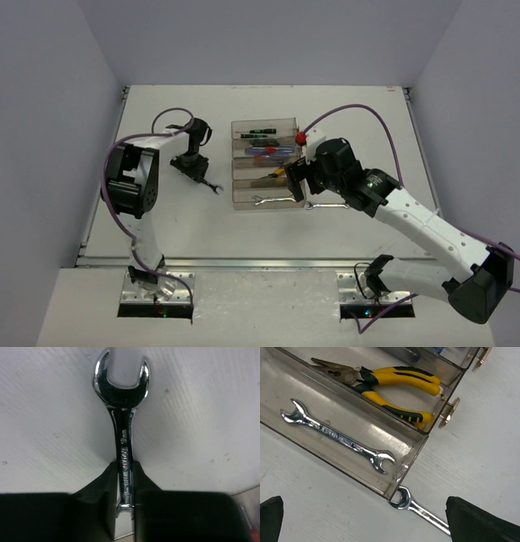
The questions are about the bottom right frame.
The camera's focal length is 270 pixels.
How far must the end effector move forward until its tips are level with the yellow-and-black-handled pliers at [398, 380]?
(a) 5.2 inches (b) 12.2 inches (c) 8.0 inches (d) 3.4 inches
c
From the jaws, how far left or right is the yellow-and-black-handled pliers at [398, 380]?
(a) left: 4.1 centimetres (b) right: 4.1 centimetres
b
